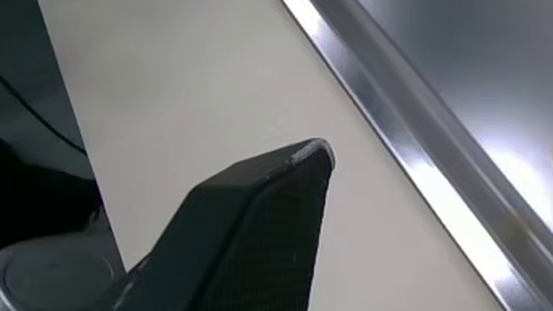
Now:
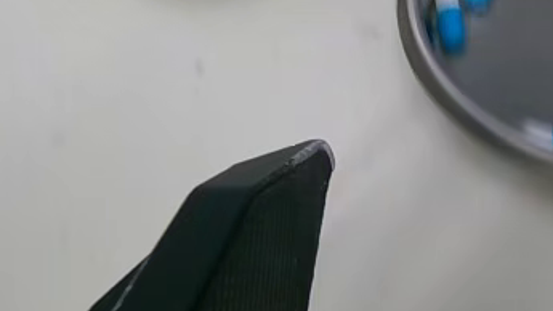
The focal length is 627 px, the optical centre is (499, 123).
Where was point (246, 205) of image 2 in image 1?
on the gripper
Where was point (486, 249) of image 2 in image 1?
out of view
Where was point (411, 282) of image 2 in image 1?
out of view
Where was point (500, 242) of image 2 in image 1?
out of view
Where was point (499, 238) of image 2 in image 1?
out of view
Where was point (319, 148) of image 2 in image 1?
on the gripper
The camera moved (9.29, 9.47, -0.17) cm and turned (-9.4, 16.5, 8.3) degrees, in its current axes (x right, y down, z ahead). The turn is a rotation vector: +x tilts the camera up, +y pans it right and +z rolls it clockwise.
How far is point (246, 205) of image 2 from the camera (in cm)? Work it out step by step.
Same point in image 1: it moves with the camera, so can't triangulate
Estimated depth ≈ 7.1 cm
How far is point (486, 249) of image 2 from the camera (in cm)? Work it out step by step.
Same point in image 1: out of view, so can't triangulate
Estimated depth ≈ 16.8 cm
